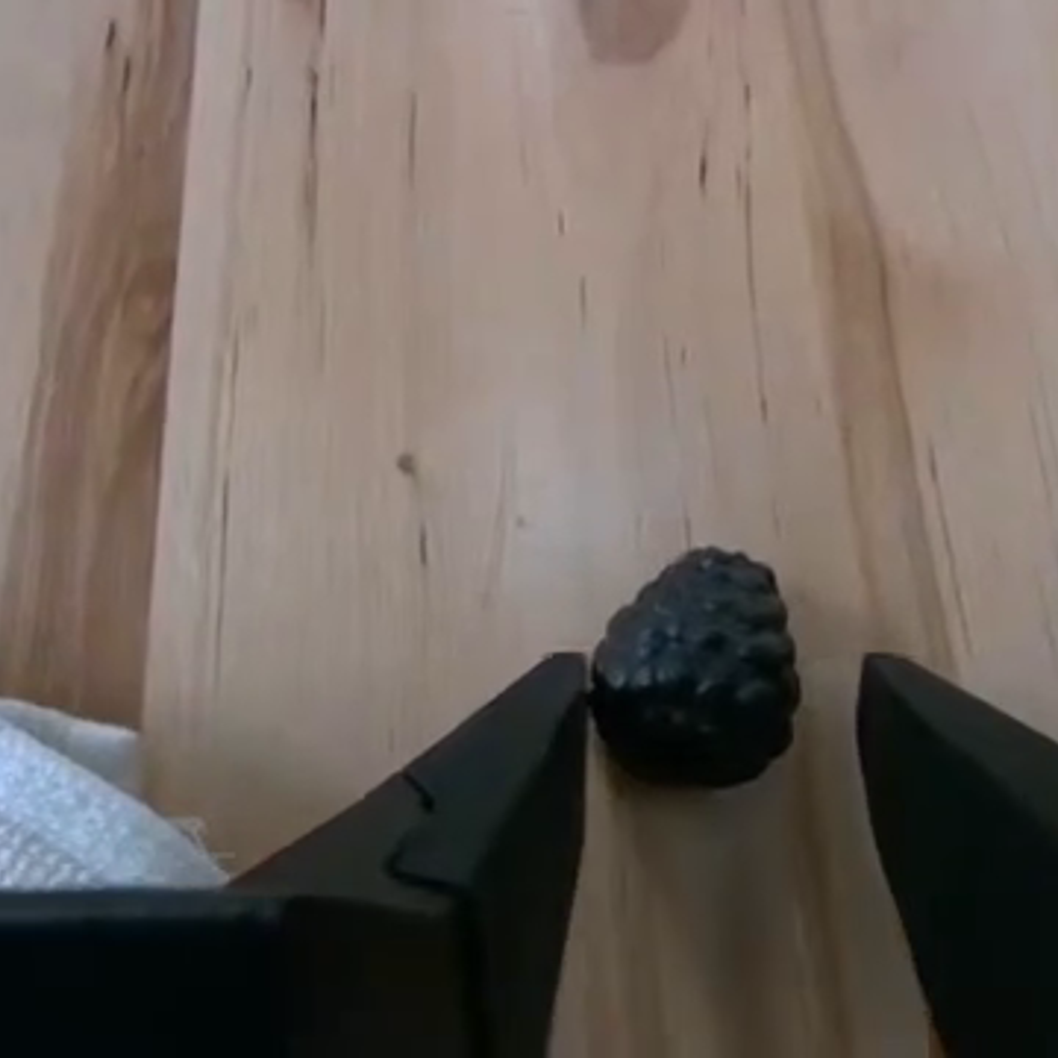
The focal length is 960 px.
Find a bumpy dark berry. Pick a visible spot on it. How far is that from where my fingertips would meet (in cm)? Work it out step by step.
Where the fingertips would meet: pixel (740, 704), depth: about 11.0 cm
Bumpy dark berry: pixel (695, 656), depth: about 10.4 cm
Ahead = object depth - fingertip depth = 10.4 - 11.0 = -0.6 cm
Right of the fingertips: about -0.5 cm
Down from the fingertips: about -0.6 cm
Straight-line distance = sqrt(ahead^2 + right^2 + down^2) = sqrt((-0.6)^2 + (-0.5)^2 + (-0.6)^2) = 1.0 cm
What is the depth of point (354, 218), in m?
0.135
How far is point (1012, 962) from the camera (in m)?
0.072
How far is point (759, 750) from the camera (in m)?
0.105
